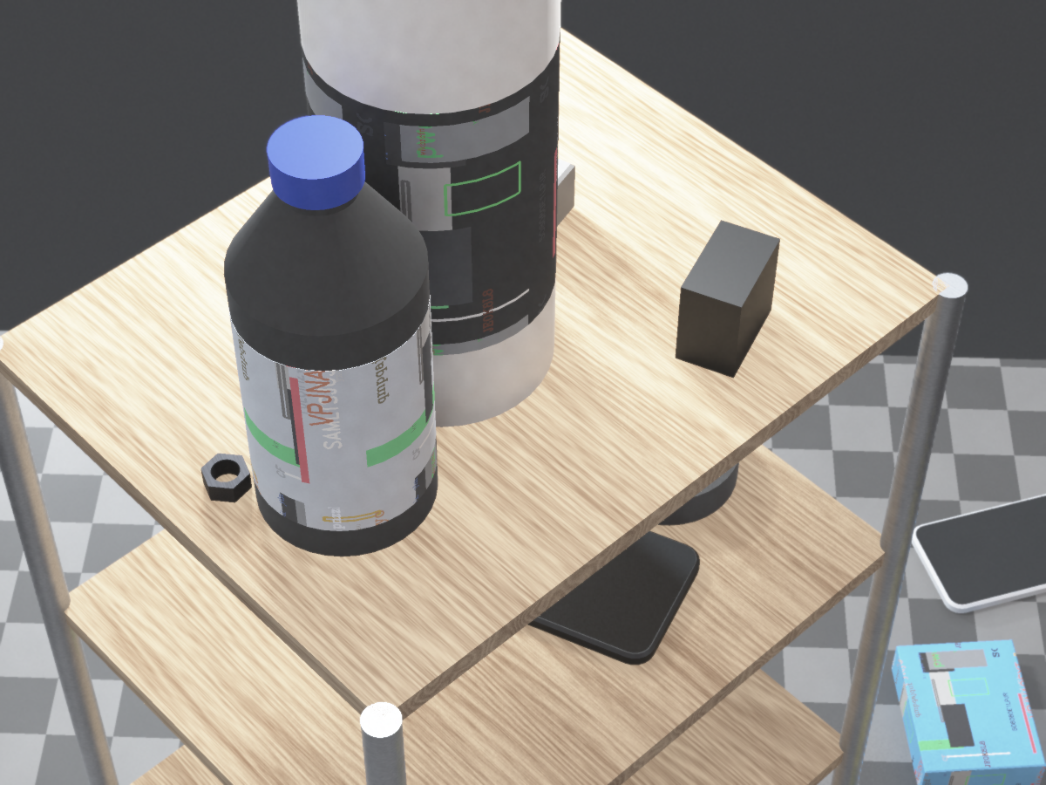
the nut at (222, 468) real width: 1.7 cm
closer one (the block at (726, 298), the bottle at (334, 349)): The bottle
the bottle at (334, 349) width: 6.5 cm
